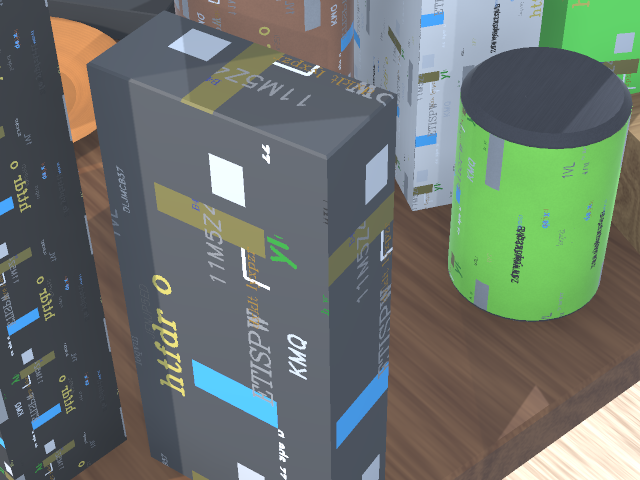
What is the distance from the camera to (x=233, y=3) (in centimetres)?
55.9

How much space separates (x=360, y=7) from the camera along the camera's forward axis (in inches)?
26.24

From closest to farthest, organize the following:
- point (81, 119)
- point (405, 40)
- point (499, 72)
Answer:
point (499, 72) → point (405, 40) → point (81, 119)

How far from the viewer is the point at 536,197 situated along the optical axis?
0.53 metres

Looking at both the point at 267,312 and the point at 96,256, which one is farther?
the point at 96,256

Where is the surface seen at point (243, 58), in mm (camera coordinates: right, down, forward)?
(-24, -58, 394)

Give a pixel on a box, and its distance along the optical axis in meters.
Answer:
(250,251), 0.401 meters

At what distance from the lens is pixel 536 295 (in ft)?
1.85

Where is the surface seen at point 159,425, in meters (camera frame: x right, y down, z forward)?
(-0.066, 0.076, 0.504)

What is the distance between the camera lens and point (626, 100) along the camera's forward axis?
1.734 feet

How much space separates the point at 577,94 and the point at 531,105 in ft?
0.07

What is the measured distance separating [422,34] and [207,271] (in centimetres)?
20.4

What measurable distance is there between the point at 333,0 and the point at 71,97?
0.21 m

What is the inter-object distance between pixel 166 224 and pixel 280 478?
11.6cm

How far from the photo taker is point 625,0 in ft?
1.93

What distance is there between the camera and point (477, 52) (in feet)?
1.93

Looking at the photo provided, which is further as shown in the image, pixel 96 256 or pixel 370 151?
pixel 96 256

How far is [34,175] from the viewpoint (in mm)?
420
